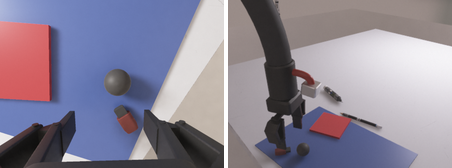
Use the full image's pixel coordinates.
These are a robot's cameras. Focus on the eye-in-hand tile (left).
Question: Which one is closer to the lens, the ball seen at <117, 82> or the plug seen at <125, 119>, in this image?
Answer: the ball

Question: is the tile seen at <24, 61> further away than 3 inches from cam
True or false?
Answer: true

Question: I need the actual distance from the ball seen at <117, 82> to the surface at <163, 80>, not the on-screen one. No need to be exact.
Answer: 3 inches

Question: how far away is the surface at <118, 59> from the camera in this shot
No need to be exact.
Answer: 6 inches

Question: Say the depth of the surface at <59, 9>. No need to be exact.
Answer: 6 inches

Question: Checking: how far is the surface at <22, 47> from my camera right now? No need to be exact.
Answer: 6 inches

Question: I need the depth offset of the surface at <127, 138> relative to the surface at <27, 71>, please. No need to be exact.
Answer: 1 inch

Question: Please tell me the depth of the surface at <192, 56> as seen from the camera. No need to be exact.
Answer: 6 inches

